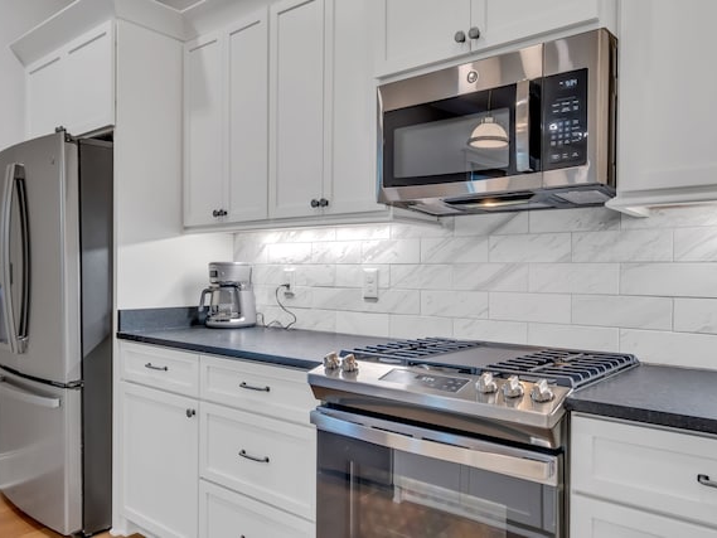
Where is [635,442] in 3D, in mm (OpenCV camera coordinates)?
(582, 365, 1182)

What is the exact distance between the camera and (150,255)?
106 inches

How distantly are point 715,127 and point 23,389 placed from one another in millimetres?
3003

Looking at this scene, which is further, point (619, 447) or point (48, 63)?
point (48, 63)

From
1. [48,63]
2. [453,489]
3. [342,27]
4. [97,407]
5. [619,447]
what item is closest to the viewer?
[619,447]

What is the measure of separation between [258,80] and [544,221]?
53.7 inches

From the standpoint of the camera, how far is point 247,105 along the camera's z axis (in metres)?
2.52

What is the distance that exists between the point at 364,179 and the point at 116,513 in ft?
6.19

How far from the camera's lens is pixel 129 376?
8.37ft

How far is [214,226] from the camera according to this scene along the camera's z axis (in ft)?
8.73

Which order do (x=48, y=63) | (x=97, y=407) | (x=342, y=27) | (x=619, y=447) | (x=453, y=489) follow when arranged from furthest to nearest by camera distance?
(x=48, y=63) → (x=97, y=407) → (x=342, y=27) → (x=453, y=489) → (x=619, y=447)

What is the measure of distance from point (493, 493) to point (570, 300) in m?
0.81

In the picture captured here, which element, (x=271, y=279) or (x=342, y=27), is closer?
(x=342, y=27)

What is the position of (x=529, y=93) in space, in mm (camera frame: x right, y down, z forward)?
(484, -495, 1595)

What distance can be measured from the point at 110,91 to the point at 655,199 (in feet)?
7.56

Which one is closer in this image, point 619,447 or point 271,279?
point 619,447

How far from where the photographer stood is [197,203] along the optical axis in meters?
2.74

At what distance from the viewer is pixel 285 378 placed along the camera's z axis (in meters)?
1.89

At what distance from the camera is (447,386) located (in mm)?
1448

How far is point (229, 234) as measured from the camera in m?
3.04

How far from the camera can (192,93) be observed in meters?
2.76

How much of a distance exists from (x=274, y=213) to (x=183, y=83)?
3.04ft

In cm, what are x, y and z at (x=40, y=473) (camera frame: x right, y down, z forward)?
(-148, 95, 266)
